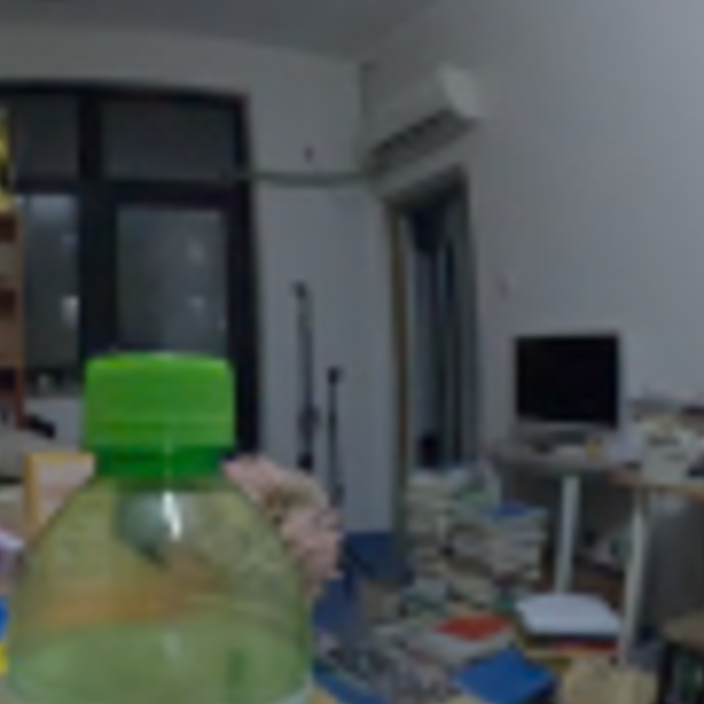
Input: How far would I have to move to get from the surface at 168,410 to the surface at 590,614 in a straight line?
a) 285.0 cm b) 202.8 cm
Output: b
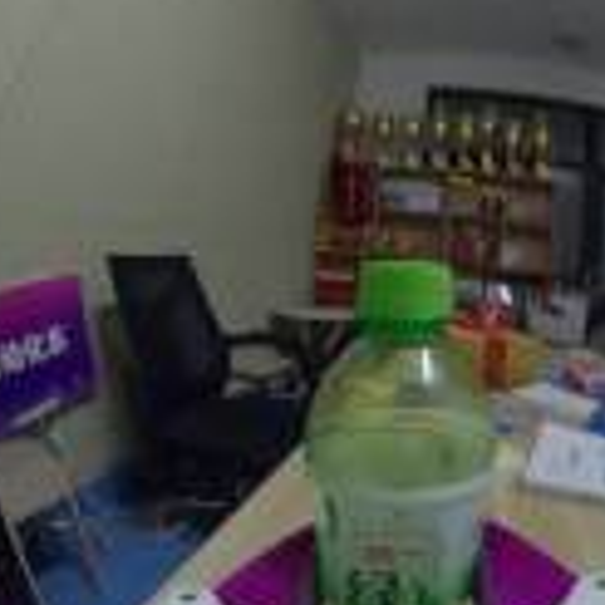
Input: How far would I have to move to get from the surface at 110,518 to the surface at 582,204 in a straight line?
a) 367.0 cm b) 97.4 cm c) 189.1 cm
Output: a
